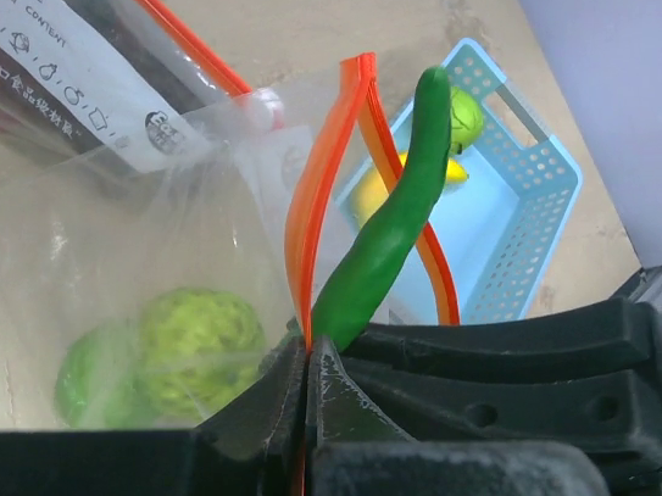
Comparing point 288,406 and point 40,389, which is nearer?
point 288,406

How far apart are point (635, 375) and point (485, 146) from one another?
47.5 cm

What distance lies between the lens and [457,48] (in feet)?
1.576

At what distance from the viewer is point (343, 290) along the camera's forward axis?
15.5cm

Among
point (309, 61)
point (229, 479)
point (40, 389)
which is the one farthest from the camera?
point (309, 61)

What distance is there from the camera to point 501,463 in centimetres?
3.1

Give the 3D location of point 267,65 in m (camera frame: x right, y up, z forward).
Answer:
(-0.062, 0.177, 0.466)

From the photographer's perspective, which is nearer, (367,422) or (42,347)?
(367,422)

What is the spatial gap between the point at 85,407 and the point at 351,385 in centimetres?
27.4

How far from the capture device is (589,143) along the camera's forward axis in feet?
2.412

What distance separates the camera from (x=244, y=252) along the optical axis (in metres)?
0.301

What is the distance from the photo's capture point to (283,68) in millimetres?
474

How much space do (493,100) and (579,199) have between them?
198 millimetres

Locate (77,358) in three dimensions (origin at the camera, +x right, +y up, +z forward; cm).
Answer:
(-17.2, -7.5, 31.9)

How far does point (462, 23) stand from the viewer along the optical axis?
2.035 ft

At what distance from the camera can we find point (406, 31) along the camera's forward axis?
0.569m

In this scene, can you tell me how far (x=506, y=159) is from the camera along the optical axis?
0.558m

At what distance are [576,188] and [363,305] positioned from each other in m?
0.455

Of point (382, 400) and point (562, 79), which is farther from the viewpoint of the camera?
point (562, 79)

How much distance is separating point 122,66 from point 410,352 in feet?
0.591

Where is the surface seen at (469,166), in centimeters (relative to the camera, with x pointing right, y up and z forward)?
(16.4, 9.6, 56.2)

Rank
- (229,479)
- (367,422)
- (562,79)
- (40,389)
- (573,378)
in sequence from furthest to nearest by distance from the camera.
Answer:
(562,79) → (40,389) → (573,378) → (367,422) → (229,479)

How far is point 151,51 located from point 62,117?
79mm
